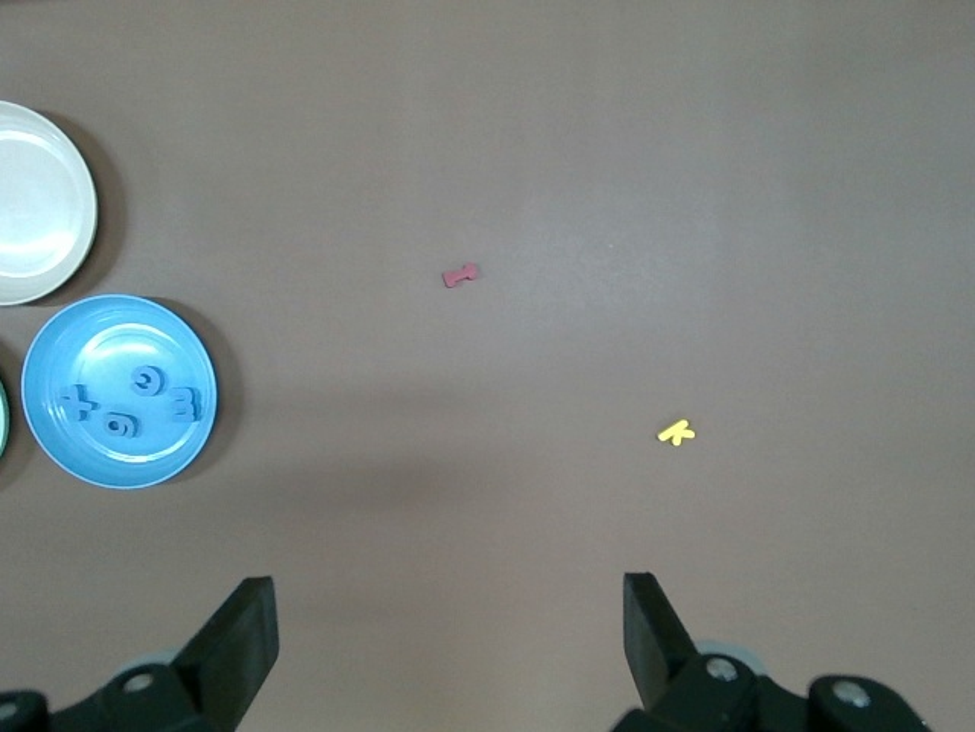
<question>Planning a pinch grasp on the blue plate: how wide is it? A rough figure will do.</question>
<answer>19 centimeters</answer>
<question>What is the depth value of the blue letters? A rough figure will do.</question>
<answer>60 centimeters</answer>
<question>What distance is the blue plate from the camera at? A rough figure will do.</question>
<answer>60 centimeters</answer>
